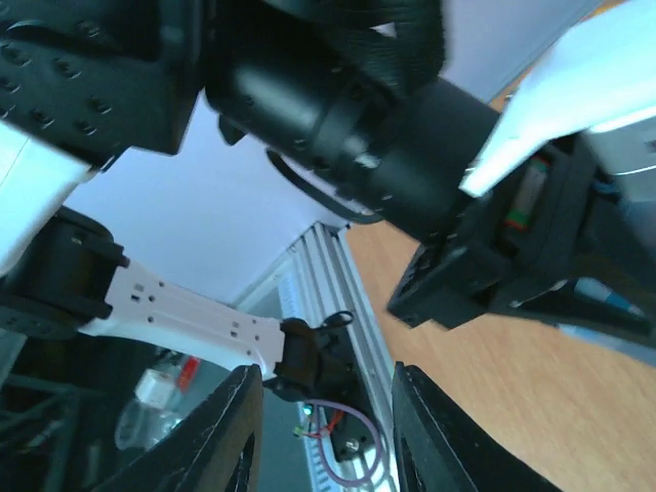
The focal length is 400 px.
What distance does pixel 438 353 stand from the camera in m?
0.478

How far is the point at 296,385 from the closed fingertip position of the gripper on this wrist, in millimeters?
382

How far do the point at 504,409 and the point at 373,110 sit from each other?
0.376 metres

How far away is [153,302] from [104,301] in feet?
0.137

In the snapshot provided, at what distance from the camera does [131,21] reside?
114 mm

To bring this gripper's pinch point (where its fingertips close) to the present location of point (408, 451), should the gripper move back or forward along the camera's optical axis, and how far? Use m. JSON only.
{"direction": "back", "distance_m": 0.038}

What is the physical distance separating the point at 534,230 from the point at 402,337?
0.434m

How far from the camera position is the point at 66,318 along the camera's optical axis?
0.995 feet

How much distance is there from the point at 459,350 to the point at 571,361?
11.5cm

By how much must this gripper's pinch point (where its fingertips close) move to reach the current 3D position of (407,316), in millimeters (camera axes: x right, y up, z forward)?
(30, 7, 54)

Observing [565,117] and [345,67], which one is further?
[345,67]

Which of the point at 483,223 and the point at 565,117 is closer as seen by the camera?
the point at 565,117

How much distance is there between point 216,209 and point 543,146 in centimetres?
63.8

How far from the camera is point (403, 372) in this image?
0.268ft

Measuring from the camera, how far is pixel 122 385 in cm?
303.3

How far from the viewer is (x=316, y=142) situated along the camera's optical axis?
0.463 ft

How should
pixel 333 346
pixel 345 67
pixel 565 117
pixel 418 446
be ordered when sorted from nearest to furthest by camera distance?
1. pixel 418 446
2. pixel 565 117
3. pixel 345 67
4. pixel 333 346

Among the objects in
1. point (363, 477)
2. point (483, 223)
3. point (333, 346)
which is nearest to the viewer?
point (483, 223)

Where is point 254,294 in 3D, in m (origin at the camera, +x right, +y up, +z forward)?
(-0.143, -0.105, 0.820)

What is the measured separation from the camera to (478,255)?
10.7cm

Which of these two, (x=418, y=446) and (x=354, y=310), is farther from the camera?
(x=354, y=310)

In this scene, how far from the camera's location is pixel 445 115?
0.131 meters

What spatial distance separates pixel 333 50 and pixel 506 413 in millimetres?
392

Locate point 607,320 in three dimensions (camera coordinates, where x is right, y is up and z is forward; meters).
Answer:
(0.106, -0.029, 0.149)

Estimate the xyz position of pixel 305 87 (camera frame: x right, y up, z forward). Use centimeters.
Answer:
(-0.6, 5.2, 13.5)

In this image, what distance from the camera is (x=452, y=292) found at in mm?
123

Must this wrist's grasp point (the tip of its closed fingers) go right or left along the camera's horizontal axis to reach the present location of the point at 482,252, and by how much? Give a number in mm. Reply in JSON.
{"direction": "right", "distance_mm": 41}
